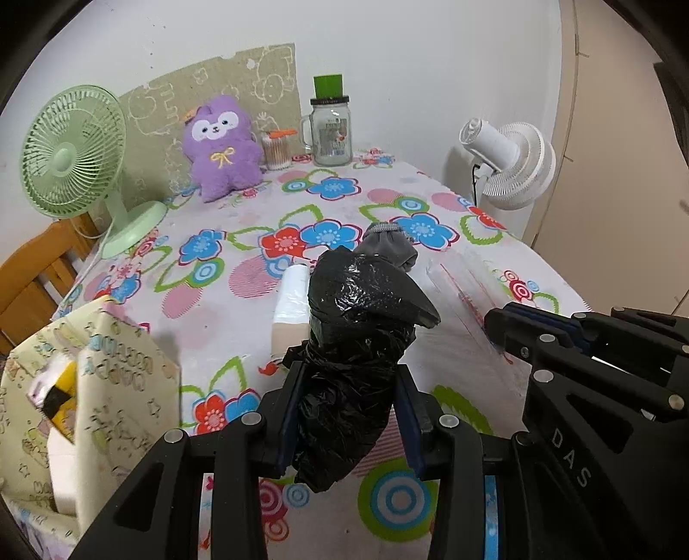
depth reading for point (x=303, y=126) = 508 millimeters.
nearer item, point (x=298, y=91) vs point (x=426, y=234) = Point (x=426, y=234).
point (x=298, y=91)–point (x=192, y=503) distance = 655 millimeters.
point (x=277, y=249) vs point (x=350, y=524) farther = Point (x=277, y=249).
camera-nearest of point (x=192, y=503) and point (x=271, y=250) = Point (x=192, y=503).
